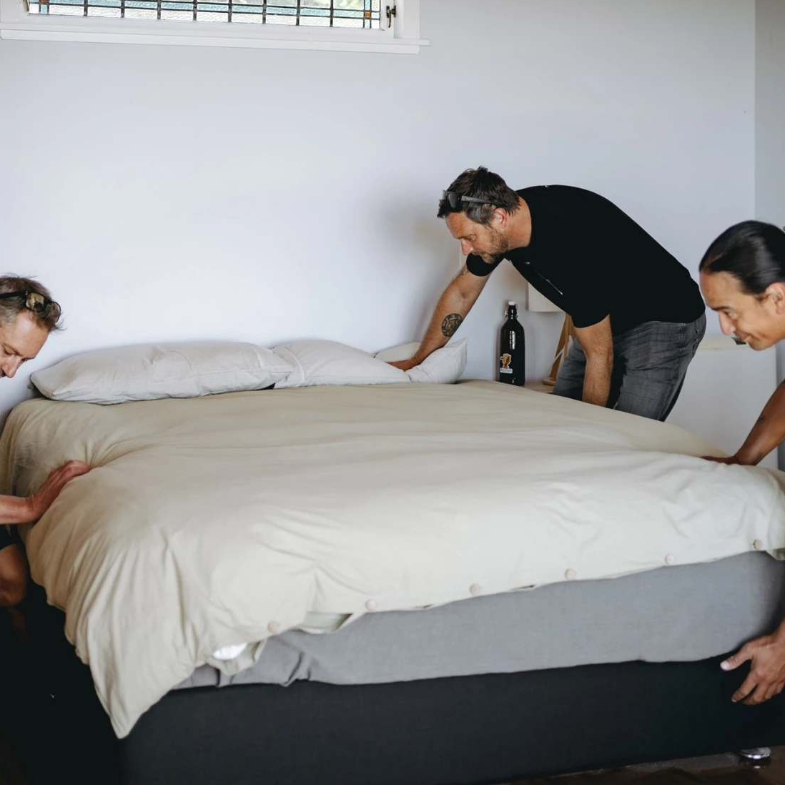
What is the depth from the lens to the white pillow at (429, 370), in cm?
367.6
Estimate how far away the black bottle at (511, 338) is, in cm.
403.5
